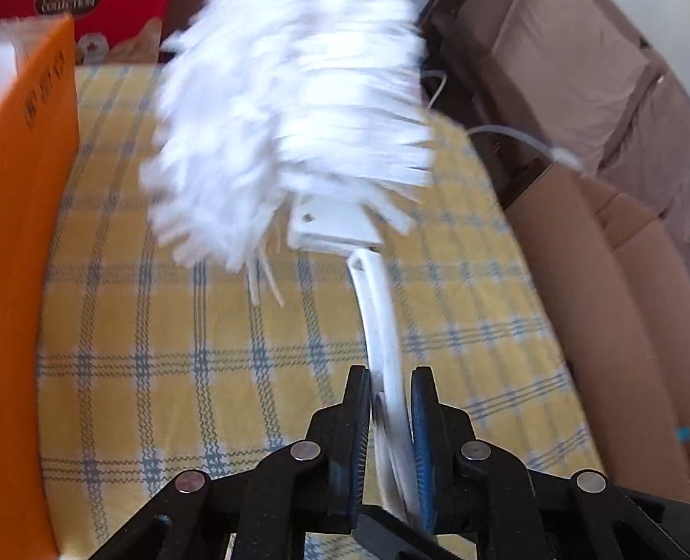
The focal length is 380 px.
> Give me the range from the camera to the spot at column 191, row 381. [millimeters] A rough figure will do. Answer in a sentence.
The camera is separated from the spot at column 191, row 381 by 155 mm.
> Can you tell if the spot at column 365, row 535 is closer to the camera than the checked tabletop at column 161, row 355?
yes
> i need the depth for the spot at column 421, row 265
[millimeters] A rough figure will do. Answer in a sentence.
The camera sees the spot at column 421, row 265 at a depth of 242 mm.
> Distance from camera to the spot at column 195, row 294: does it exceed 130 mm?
yes
